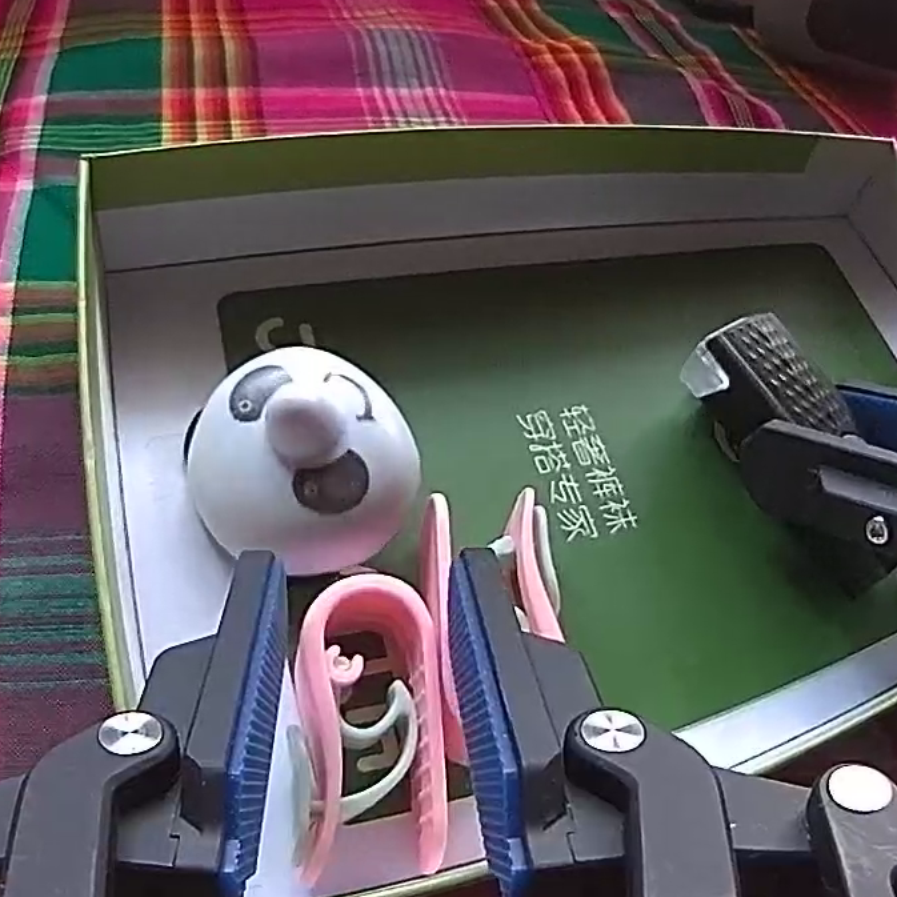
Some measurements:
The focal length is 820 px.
Q1. What width must the gripper clear to close on the white round gadget seen at [297, 459]? Measure in centimetres.
A1. 4.2 cm

Q2. How far is the pink clip seen at [357, 603] from where the picture was taken? Measure in centimetres.
A2. 12.8 cm

Q3. Tell me the distance from the viewpoint to the white round gadget seen at [297, 459]. Measure in centimetres.
A3. 14.1 cm

Q4. Q: distance between the white round gadget seen at [297, 459] and the pink clip seen at [357, 603]? Measure in centimetres.
A4. 2.7 cm

